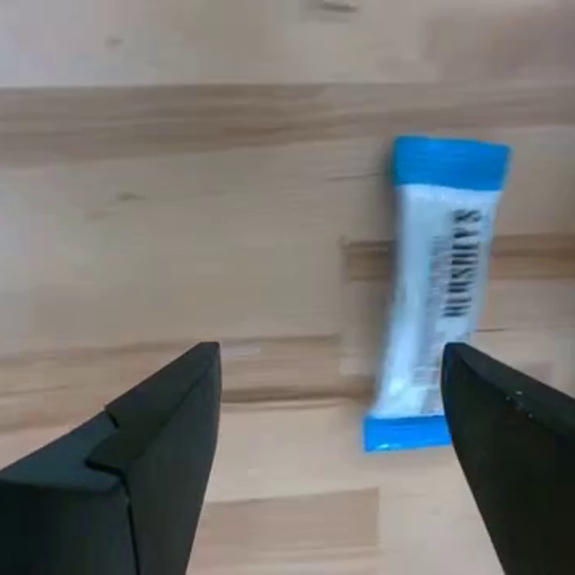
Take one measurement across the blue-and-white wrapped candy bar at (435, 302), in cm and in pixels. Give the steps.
Real size ≈ 9.2 cm
Edge pixels: (421, 446), (452, 140)
Size in pixels = √((452 - 421)² + (446 - 140)²) = 308 px
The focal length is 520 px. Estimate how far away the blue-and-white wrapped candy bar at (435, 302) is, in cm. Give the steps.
Depth = focal length · real size / size in pixels = 520 · 9.2 / 308 = 15.5 cm
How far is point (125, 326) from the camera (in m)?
0.153
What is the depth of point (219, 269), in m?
0.151
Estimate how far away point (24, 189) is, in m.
0.139
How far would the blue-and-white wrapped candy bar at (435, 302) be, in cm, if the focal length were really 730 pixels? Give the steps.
Depth = focal length · real size / size in pixels = 730 · 9.2 / 308 = 21.8 cm
